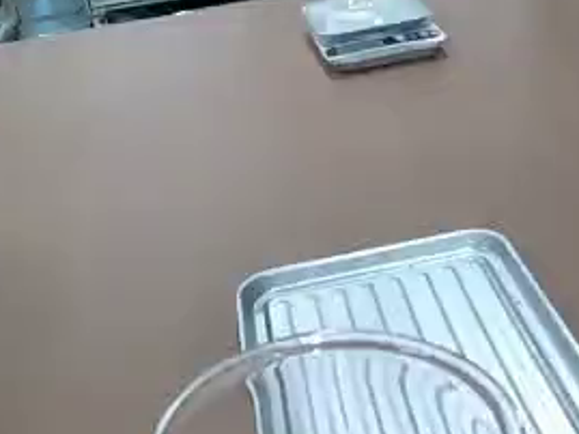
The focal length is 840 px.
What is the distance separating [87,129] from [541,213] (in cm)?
52.7

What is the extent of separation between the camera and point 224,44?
1149 mm

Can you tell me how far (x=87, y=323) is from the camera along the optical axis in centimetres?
61.7

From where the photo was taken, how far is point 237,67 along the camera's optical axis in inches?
41.70

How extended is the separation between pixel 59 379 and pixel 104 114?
1.562 feet

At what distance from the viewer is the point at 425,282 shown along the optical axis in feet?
1.86

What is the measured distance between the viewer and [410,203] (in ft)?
2.25

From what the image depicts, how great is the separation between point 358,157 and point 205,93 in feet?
0.92

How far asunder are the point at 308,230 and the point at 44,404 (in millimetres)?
239

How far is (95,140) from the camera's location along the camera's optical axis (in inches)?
36.21

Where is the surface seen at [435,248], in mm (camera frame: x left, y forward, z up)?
(-107, 598, -23)

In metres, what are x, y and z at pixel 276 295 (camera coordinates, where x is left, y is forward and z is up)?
(0.008, 0.593, -0.056)

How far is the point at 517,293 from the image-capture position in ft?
1.77

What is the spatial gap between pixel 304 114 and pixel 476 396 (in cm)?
73.5

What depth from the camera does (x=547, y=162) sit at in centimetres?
71.2

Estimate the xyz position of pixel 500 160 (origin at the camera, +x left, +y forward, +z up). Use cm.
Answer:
(-18.9, 73.1, 5.1)

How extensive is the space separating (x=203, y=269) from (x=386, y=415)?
18.63 inches

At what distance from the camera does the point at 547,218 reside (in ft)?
2.07
